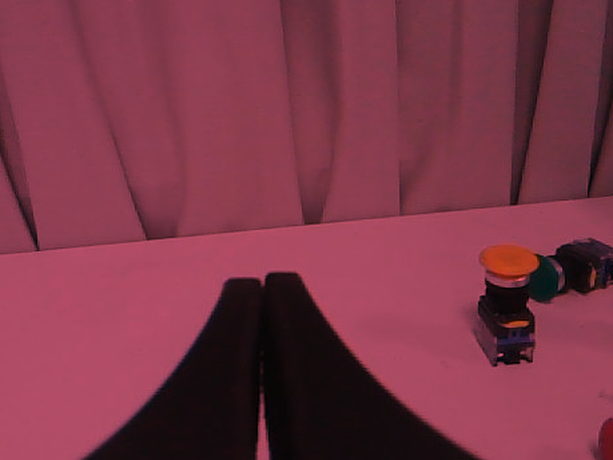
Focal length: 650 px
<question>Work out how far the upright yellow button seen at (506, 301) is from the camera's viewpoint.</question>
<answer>462 mm</answer>
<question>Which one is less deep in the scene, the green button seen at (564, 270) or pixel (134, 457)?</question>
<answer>pixel (134, 457)</answer>
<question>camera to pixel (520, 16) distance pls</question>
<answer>640 mm</answer>
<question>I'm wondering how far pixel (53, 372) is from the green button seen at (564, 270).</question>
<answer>420 mm</answer>
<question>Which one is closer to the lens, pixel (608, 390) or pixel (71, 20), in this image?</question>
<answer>pixel (608, 390)</answer>
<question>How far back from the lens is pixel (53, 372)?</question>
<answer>509 mm</answer>
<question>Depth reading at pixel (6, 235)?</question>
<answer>671 mm</answer>
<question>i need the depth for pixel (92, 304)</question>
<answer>594 mm</answer>
